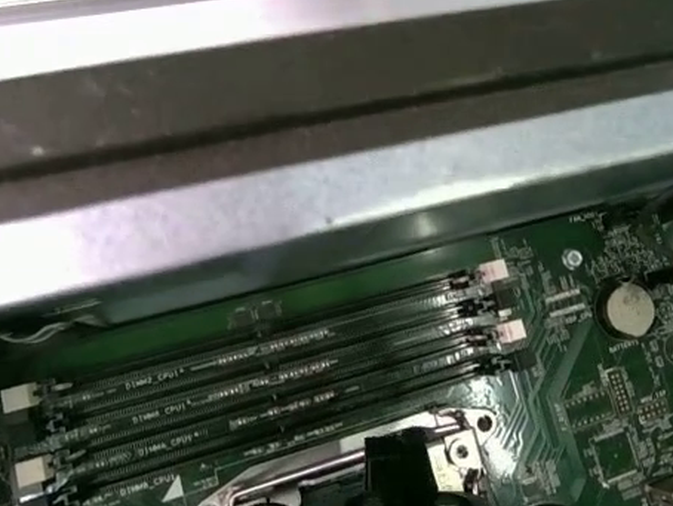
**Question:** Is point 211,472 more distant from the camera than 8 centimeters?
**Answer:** yes

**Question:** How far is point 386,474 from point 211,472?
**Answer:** 8.1 centimeters

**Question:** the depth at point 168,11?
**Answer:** 23.3 centimeters

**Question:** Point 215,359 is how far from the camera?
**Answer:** 19.1 centimeters

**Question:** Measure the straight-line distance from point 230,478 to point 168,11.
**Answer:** 17.6 centimeters

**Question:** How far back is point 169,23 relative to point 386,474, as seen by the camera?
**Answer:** 10.6 centimeters

